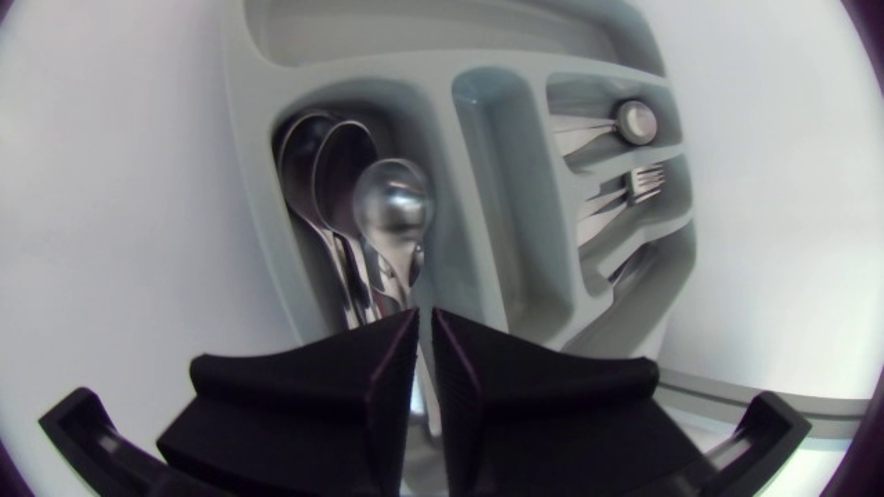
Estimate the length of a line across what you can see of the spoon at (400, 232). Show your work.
Actual size: about 2.1 cm
Opposite edges: (362, 232), (424, 232)
Apparent size = 424 - 362 = 62 px
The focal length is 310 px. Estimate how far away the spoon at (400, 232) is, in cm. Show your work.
Distance from the camera = focal length * actual size / apparent size = 310 * 2.1 / 62 = 10.5 cm
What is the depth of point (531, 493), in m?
0.026
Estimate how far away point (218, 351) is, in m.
0.103
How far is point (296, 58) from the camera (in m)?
0.113
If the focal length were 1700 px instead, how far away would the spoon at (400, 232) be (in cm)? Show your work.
Distance from the camera = focal length * actual size / apparent size = 1700 * 2.1 / 62 = 57.6 cm
